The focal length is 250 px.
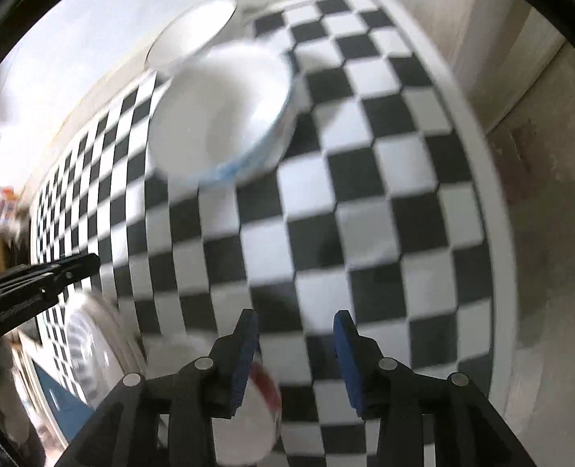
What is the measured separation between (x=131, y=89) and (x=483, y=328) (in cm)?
50.5

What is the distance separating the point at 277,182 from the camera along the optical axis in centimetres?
18.9

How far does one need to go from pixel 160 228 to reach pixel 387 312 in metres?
0.22

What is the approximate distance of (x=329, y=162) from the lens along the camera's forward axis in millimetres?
178

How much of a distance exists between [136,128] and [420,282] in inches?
13.83

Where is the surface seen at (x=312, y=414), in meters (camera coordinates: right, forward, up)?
(0.020, 0.165, -0.151)

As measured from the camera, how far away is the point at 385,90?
16.7cm

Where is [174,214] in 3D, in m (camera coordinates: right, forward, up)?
(-0.109, 0.221, 0.020)

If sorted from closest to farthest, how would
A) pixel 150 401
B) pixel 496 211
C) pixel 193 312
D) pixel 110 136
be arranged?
pixel 150 401, pixel 496 211, pixel 193 312, pixel 110 136

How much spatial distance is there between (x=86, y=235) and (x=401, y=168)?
404 mm

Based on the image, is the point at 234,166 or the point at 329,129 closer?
the point at 234,166

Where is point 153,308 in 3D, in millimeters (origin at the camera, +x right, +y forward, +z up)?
(-141, 224, -76)

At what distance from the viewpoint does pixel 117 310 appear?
0.25m

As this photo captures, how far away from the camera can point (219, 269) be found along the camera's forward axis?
200mm

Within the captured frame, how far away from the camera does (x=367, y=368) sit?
0.232 ft

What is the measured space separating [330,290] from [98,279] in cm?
30.7

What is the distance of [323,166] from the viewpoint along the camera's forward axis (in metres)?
0.18

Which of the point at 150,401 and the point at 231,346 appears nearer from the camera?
the point at 150,401

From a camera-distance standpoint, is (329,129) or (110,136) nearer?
(329,129)

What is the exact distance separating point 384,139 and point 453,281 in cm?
11.4

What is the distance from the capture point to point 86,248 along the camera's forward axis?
27.9 centimetres

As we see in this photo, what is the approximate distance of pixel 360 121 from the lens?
172 mm

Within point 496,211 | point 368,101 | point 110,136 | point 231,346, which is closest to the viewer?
point 231,346
